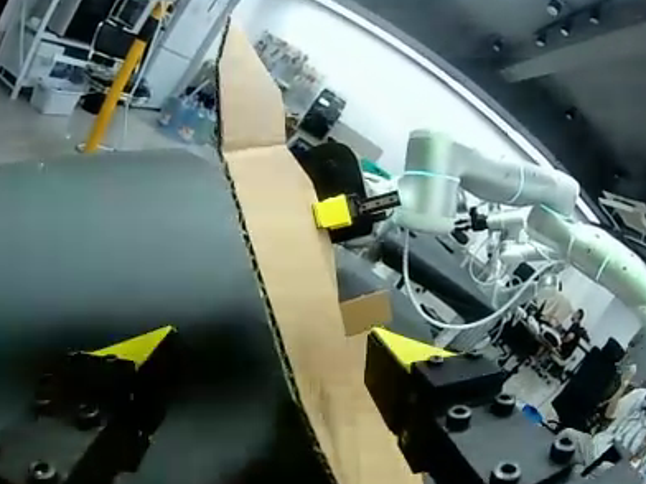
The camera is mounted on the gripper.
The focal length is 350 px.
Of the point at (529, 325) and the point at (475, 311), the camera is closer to the point at (475, 311).
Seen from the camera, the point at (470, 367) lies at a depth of 0.08 m.
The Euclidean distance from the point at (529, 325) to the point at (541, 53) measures 2.79 m.
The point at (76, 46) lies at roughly 1.98 m from the camera.
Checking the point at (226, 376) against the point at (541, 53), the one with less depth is the point at (226, 376).
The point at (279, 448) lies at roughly 0.24 m from the camera.
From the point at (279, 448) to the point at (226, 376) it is 0.08 m.
